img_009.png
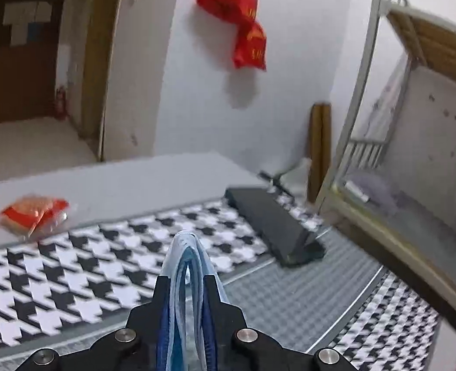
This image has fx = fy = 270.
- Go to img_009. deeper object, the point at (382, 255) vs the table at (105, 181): The point at (382, 255).
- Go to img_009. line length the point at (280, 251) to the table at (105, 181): 26.1 centimeters.
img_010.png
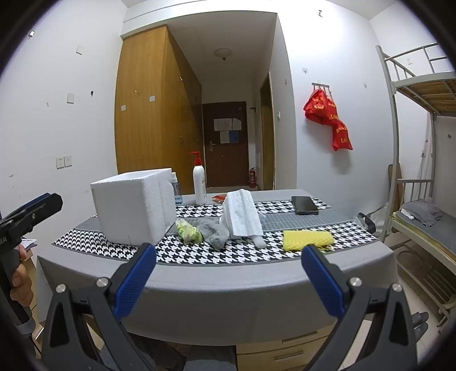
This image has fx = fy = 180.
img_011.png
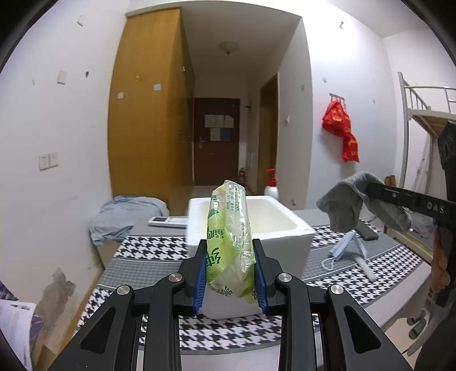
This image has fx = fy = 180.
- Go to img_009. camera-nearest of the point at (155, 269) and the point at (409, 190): The point at (155, 269).
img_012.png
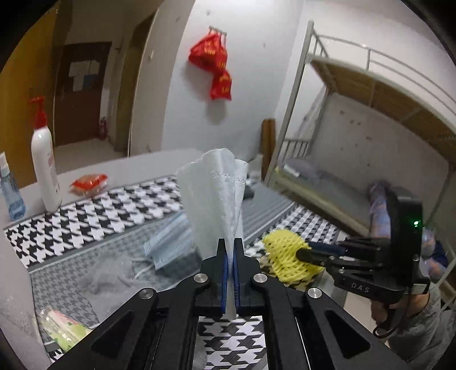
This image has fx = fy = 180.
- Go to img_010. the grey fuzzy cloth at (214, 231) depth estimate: 40.8 centimeters.
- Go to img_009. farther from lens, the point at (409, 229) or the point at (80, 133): The point at (80, 133).
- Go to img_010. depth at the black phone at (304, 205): 56.2 centimeters.
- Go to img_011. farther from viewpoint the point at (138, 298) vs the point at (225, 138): The point at (225, 138).
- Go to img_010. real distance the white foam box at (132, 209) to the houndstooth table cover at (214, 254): 20.7 centimeters.
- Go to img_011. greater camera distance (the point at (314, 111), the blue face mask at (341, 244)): The point at (314, 111).
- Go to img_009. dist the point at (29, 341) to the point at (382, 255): 195.9 centimeters.
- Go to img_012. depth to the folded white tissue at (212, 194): 11.3 centimeters.
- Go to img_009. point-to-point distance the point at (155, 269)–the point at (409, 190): 216.4 centimeters.
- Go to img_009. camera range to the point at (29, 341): 13.3 centimeters.
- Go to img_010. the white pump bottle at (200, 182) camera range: 64.0 centimeters.
